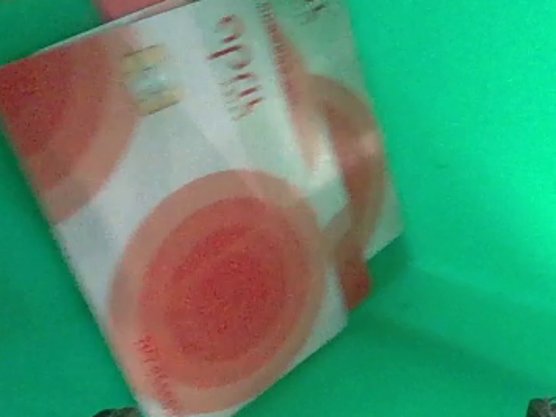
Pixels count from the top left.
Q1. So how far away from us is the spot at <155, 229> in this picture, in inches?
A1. 4.9 inches

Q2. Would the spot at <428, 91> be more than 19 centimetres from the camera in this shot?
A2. No

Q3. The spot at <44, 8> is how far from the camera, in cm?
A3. 10.5 centimetres

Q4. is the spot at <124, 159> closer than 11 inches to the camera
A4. Yes

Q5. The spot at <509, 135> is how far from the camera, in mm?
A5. 123 millimetres

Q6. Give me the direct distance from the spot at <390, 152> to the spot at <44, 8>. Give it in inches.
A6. 3.4 inches

